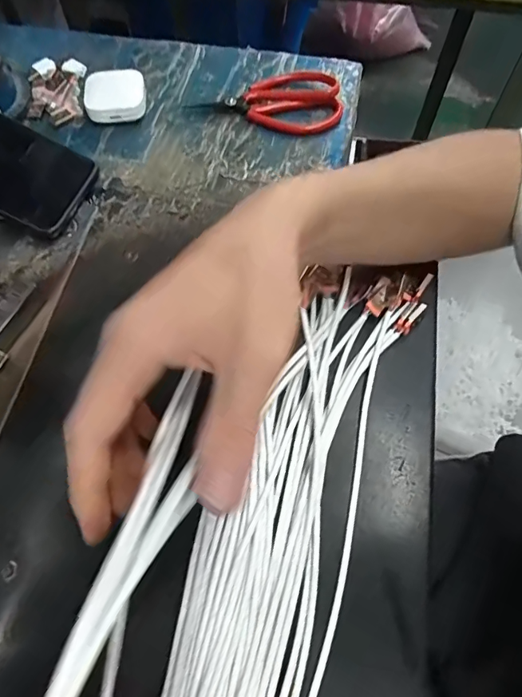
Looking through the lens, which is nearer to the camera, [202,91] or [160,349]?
[160,349]

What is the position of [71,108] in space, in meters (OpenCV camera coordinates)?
(-0.163, -0.206, 0.405)

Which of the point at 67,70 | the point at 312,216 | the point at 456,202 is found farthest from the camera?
the point at 67,70

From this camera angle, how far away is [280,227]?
0.202m

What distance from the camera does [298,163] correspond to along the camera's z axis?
38.1 cm

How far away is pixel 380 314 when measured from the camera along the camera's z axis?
31.1 centimetres

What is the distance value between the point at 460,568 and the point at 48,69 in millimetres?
601

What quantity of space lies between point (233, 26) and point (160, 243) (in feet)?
3.879

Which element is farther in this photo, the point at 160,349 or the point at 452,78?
the point at 452,78

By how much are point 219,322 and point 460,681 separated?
38.9cm

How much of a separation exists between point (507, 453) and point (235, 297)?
16.20 inches

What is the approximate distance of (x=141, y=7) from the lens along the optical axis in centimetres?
125.7

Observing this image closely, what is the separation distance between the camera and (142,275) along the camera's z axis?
337mm

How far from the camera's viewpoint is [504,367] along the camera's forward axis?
3.223 ft

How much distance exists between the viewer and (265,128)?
397 millimetres

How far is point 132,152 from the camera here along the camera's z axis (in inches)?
15.24

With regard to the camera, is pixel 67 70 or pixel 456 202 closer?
pixel 456 202

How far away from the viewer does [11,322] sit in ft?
0.994

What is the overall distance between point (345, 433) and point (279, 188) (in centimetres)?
17.1

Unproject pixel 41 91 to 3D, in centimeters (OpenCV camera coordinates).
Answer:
(-18.8, -22.0, 40.3)

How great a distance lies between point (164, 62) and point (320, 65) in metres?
0.144

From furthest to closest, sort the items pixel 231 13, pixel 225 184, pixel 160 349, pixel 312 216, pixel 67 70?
1. pixel 231 13
2. pixel 67 70
3. pixel 225 184
4. pixel 312 216
5. pixel 160 349

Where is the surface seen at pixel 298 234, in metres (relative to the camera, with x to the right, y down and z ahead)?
(0.017, -0.050, 0.208)
